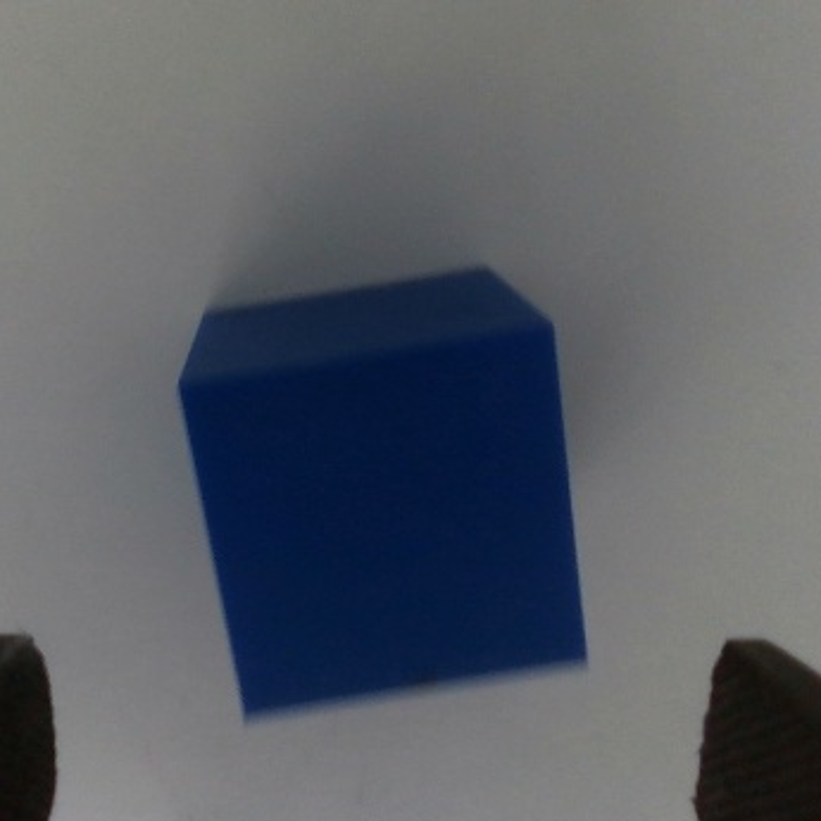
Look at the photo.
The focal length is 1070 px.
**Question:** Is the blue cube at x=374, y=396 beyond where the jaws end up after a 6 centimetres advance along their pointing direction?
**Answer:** no

